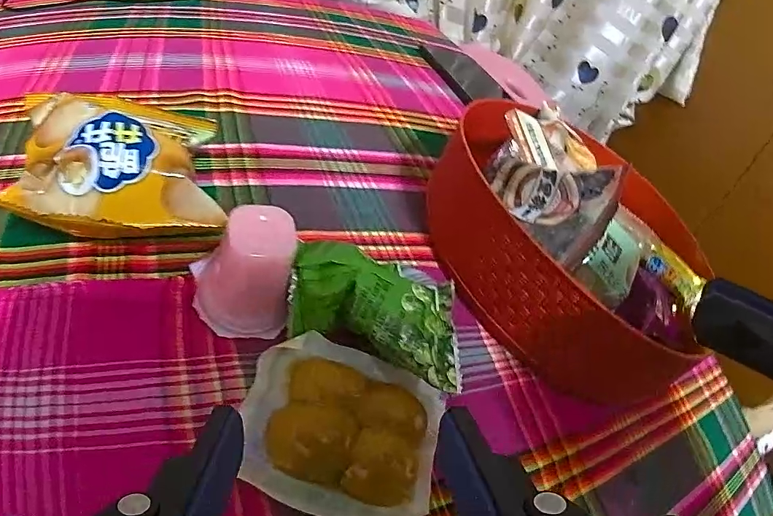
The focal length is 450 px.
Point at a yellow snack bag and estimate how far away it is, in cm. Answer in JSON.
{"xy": [106, 167], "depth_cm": 15.1}
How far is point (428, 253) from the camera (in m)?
0.236
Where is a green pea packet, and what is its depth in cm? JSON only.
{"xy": [377, 307], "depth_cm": 15.5}
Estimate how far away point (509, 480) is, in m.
0.083
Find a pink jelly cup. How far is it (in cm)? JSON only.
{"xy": [247, 270], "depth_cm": 15.2}
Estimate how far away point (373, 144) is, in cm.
29.0
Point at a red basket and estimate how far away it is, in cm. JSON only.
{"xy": [521, 287], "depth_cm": 18.8}
